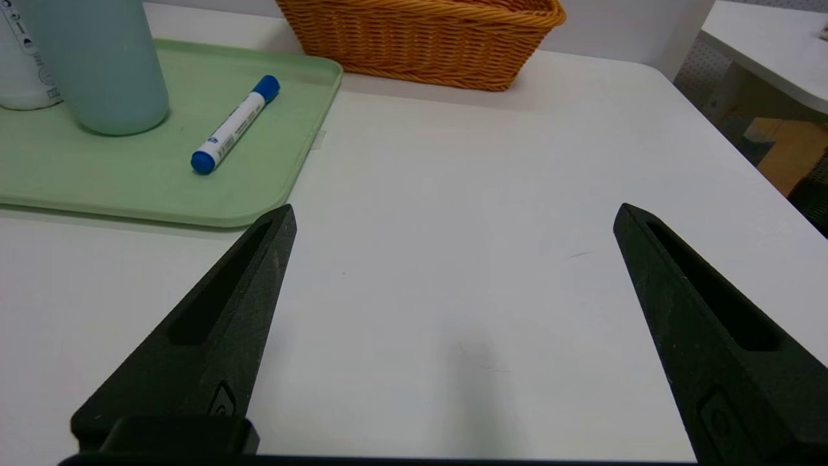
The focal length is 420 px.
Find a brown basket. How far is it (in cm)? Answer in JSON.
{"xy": [449, 43], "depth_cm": 41.2}
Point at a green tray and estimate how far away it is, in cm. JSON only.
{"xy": [76, 170], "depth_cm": 28.5}
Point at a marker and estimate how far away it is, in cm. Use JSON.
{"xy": [225, 136], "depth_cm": 30.8}
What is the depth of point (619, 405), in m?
0.200
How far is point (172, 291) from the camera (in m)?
0.223
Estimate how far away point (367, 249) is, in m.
0.260
